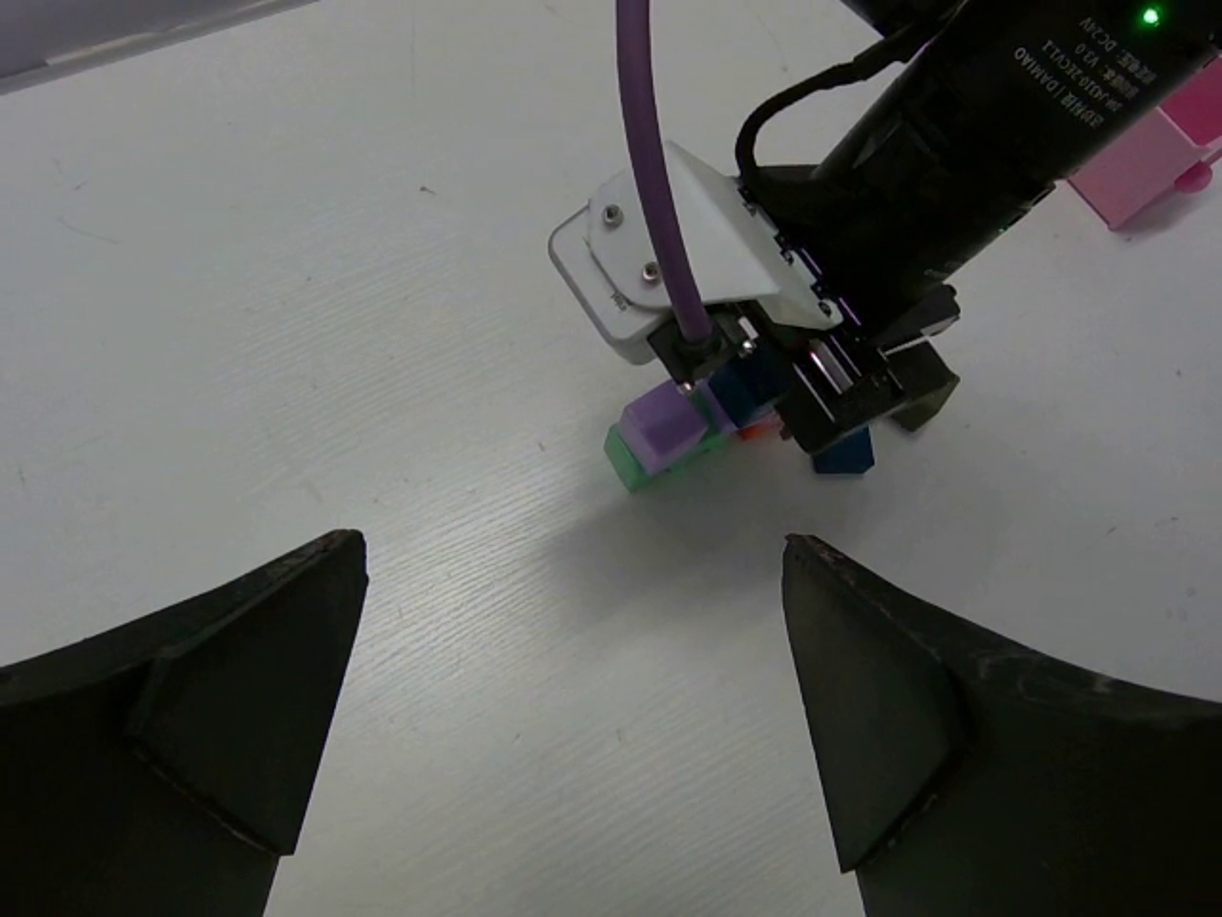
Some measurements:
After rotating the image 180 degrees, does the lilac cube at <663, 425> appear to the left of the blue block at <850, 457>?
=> no
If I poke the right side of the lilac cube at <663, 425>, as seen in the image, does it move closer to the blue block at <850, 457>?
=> no
